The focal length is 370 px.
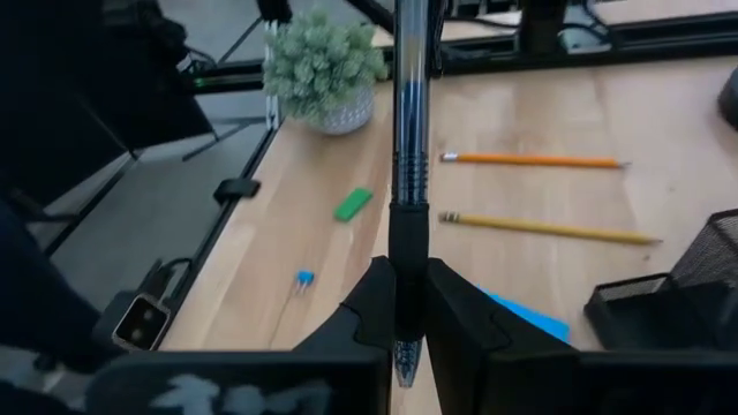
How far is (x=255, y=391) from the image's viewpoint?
0.116 feet

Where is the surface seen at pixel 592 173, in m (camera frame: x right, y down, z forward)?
(0.226, -0.038, 0.379)

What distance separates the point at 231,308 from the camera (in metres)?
0.363

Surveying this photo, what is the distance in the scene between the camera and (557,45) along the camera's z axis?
495mm

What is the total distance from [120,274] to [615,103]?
1929 mm

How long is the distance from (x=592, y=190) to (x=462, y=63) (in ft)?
0.874

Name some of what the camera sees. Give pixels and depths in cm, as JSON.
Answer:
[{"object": "dark pen", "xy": [406, 150], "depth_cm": 10.0}]

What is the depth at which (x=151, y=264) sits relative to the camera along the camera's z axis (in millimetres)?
1677

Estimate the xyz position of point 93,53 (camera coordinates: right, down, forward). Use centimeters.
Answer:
(-142.0, -80.5, 189.6)

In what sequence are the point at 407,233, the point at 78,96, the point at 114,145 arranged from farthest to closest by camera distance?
the point at 114,145 > the point at 78,96 > the point at 407,233

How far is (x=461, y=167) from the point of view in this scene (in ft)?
1.385

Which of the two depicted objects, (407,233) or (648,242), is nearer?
(407,233)

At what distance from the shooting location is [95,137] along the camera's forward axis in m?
2.151

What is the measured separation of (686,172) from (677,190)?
0.092 feet

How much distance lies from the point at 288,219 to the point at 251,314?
0.115m

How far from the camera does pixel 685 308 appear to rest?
0.260 metres

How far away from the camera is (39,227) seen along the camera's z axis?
2.033 metres

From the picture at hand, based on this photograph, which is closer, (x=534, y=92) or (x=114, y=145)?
(x=534, y=92)
